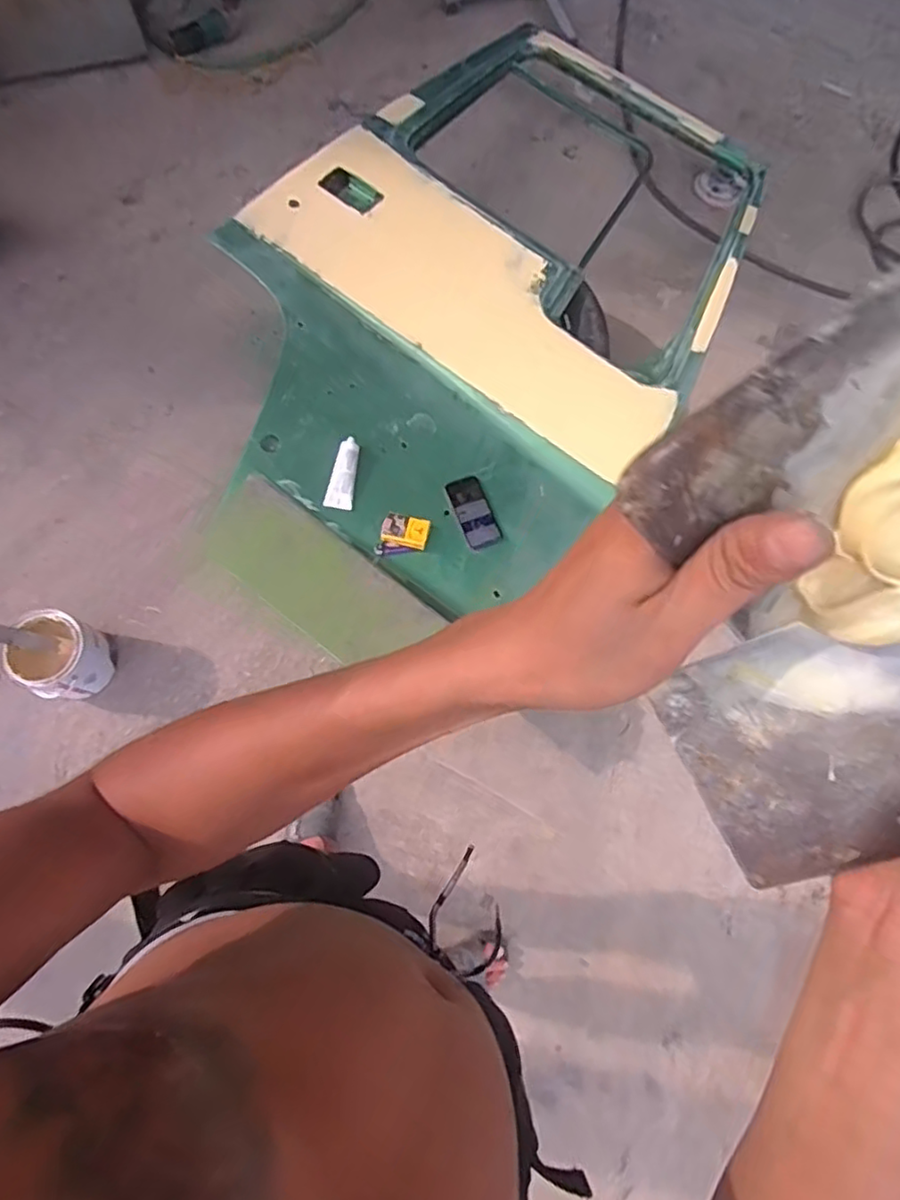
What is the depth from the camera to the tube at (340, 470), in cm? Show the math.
Edge pixels: (349, 436), (339, 511)
Real span parallel to the image plane ≈ 14.7 cm
Apparent span = √((349 - 339)² + (511 - 436)²) = 76 px
Focal length ≈ 650 px
Depth = focal length × real span / apparent span = 650 × 14.7 / 76 = 125.7 cm
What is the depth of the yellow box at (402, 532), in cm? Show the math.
Edge pixels: (380, 532), (430, 532)
Real span parallel to the image plane ≈ 9.6 cm
Apparent span = 430 - 380 = 50 px
Depth = focal length × real span / apparent span = 650 × 9.6 / 50 = 124.8 cm
